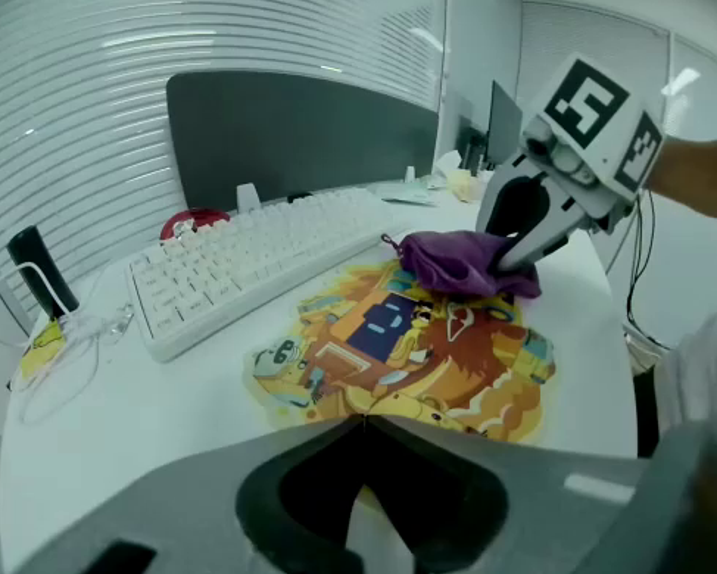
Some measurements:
Answer this for the image: the surface at (396, 334) closer to the camera than the surface at (476, 293)?

Yes.

Work out how far the surface at (570, 299) is from the camera's viewpoint. Measure in cm. Tell me briefly.

20.7 cm or so.

For the surface at (379, 190) and the surface at (507, 356), whose distance to the camera is larger? Tell me briefly.

Probably the surface at (379, 190).

Is the gap between the camera and the surface at (542, 384) smaller than 9 cm?

No.

Tell me how far it is between the surface at (570, 299) and the surface at (379, 190). Measure in cm. Tell me briefly.

They're about 49.5 cm apart.

How far does the camera sit from the surface at (193, 209)? Measure in cm. Tell me briefly.

Approximately 29.4 cm.

So how far is the surface at (542, 384) from the surface at (396, 334)? Measure in cm. Tell me briefly.

It comes to 11.4 cm.

